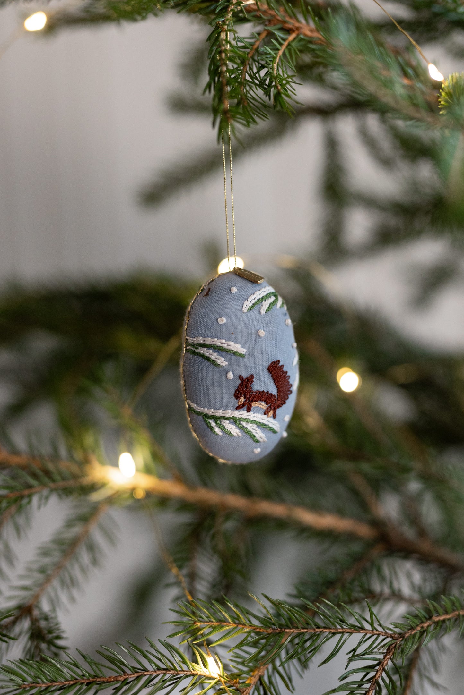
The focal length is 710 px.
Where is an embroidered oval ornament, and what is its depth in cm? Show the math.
Position in the image: (239, 368)
Edge pixels: (236, 275), (240, 463)
Span in pixels = √((240 − 236)² + (463 − 275)²) = 188 px
Actual span ≈ 8.5 cm
Depth = focal length × actual span ÷ span in pixels = 710 × 8.5 ÷ 188 = 32.1 cm
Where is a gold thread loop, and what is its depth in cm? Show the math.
Position in the image: (232, 199)
Edge pixels: (229, 123), (236, 267)
Span in pixels = √((236 − 229)² + (267 − 123)²) = 144 px
Actual span ≈ 6.2 cm
Depth = focal length × actual span ÷ span in pixels = 710 × 6.2 ÷ 144 = 30.6 cm
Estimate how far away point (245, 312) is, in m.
0.320
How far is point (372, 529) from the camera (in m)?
0.392
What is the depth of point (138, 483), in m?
0.377
